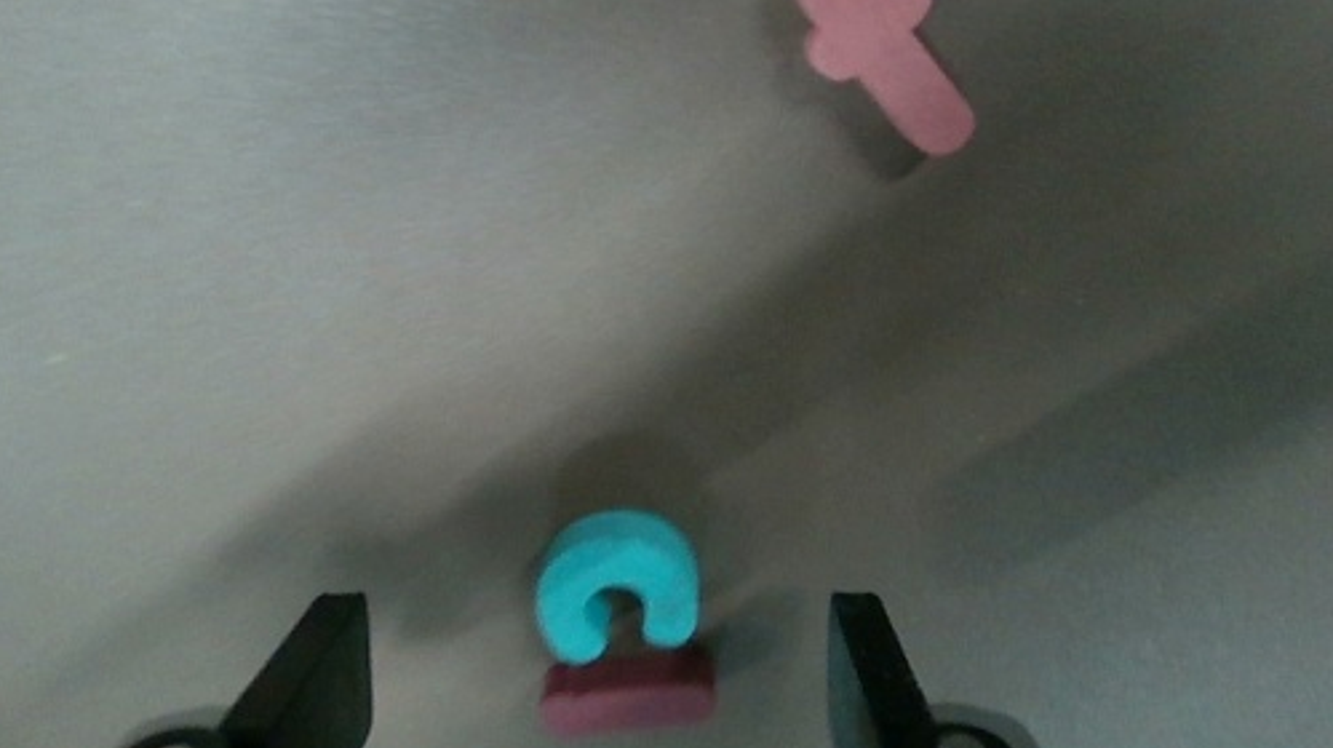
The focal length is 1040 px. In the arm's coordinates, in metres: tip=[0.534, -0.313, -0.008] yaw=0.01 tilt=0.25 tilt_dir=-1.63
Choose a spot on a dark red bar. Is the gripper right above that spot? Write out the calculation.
Dark red bar: at (623, 687)
Going straight down, the gripper lands at: (597, 635)
Offset right in the image ~ 0.004 m
Offset up in the image ~ -0.007 m
Image right, in the arm's axes = (cos(yaw), sin(yaw)) = (cos(0.01), sin(0.01)) = (1.000, 0.010)
Image up, in the arm's axes = (-sin(yaw), cos(yaw)) = (-0.010, 1.000)
Move = offset right * image right + offset up * image up = 0.004 * (1.000, 0.010) + (-0.007) * (-0.010, 1.000) = (0.004, -0.007) m
New position = tip + move = (0.534, -0.313) + (0.004, -0.007) = (0.538, -0.320) m
Length of the move = sqrt(0.004**2 + (-0.007)**2) = 0.008 m
Lined up (within 0.02 m)? 0.008 < 0.02, so yes
